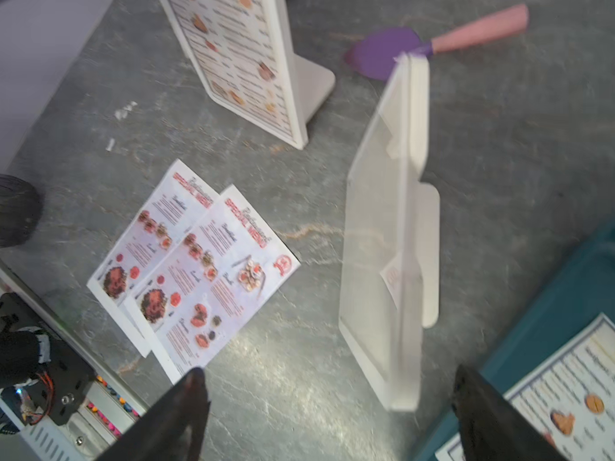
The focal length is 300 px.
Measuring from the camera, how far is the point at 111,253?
440mm

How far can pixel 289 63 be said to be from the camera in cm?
27.7

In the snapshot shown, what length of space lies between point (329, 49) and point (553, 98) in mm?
281

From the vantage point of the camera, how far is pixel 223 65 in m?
0.34

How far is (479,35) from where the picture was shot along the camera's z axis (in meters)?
0.33

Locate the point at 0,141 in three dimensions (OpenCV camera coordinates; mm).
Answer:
(-495, -135, 517)

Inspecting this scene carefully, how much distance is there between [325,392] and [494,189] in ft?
0.93

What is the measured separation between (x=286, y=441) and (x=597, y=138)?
0.46 metres

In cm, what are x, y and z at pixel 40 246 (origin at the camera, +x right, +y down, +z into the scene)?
(-39.3, 2.1, 47.6)

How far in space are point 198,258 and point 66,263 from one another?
0.698 ft

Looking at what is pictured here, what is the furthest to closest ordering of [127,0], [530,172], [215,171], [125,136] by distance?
[127,0]
[125,136]
[215,171]
[530,172]

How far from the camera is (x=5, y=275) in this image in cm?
48.5

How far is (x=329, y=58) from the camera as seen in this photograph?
0.40 meters

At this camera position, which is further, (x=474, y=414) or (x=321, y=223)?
(x=321, y=223)

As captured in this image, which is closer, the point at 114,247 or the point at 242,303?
the point at 242,303

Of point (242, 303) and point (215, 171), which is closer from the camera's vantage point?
point (242, 303)

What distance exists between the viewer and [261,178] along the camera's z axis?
39.7 centimetres

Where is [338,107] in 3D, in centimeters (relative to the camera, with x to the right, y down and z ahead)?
(4.2, -15.1, 38.3)

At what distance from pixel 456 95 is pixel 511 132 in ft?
0.25

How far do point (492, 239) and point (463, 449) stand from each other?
280 millimetres

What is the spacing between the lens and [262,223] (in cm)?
38.6

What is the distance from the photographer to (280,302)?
1.202 ft

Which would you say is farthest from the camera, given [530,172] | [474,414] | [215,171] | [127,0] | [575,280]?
[127,0]
